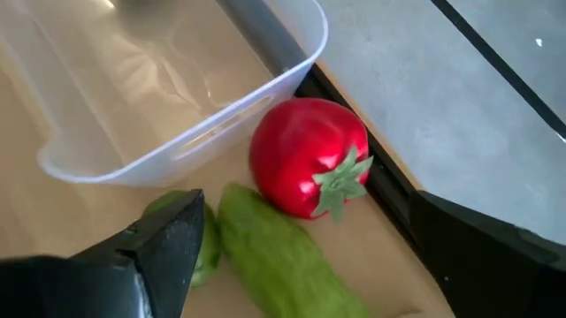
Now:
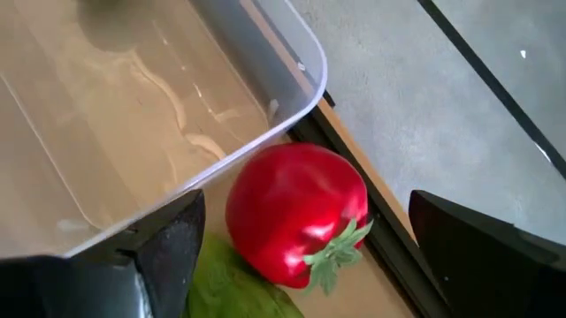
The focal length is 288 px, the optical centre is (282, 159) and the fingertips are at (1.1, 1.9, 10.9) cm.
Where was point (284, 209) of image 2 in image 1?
[297, 143]
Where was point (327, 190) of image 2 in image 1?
[332, 127]
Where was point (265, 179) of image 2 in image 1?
[281, 123]
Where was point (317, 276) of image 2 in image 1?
[327, 202]
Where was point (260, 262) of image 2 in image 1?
[278, 191]
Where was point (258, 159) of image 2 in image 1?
[274, 112]
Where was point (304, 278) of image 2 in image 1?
[315, 199]
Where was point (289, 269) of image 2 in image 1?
[303, 194]
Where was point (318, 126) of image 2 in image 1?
[326, 92]
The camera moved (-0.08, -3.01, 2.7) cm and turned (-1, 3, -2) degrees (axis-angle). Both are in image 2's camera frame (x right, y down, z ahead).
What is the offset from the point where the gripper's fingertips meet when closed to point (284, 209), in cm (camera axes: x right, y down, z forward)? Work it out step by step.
In image 1: (297, 143)
Lens distortion: small
Without the rotation = (297, 143) rotated by (1, -3, 2) degrees = (283, 138)
Parallax in y = 138 − 209 = -71 px
Pixels from centre = 138 − 159 = -21 px
Depth = (focal length × move down − pixels from centre × move ahead) / parallax = (288 × (-3.01) − (-21) × 2.7) / (-71) = (-866.88 − (-56.7)) / (-71) = -810.18 / (-71) = 11.4 cm
Right of the camera = (x − centre x) × depth / focal length = (284 − 282) × 11.4 / 288 = 0.1 cm
Down from the camera = (y − centre y) × depth / focal length = (209 − 159) × 11.4 / 288 = 2.0 cm
Offset = (right, down, depth) − fingertips = (0.1, 2.0, 11.4) − (1.1, 1.9, 10.9) = (-1.0, 0.1, 0.5) cm
Is that point where the fingertips would close? yes
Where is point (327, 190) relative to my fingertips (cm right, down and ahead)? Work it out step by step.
In image 1: (332, 127)
Lens distortion: small
Without the rotation = (332, 127) rotated by (1, -3, 2) degrees = (318, 124)
Parallax in y = 124 − 190 = -66 px
Pixels from centre = 124 − 159 = -35 px
Depth = (focal length × move down − pixels from centre × move ahead) / parallax = (288 × (-3.01) − (-35) × 2.7) / (-66) = (-866.88 − (-94.5)) / (-66) = -772.38 / (-66) = 11.7 cm
Right of the camera = (x − centre x) × depth / focal length = (327 − 282) × 11.7 / 288 = 1.8 cm
Down from the camera = (y − centre y) × depth / focal length = (190 − 159) × 11.7 / 288 = 1.3 cm
Offset = (right, down, depth) − fingertips = (1.8, 1.3, 11.7) − (1.1, 1.9, 10.9) = (0.7, -0.6, 0.8) cm
Is that point where the fingertips would close? maybe
